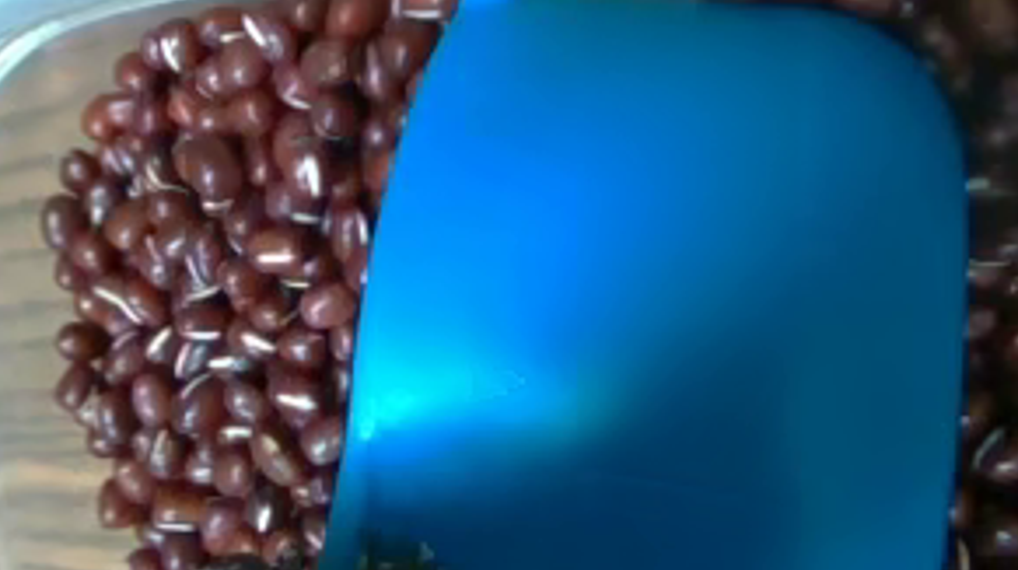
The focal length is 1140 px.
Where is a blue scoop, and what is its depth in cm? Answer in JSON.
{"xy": [652, 435], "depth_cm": 9.0}
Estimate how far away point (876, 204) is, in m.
0.097
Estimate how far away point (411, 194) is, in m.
0.097
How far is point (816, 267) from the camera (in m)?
0.093
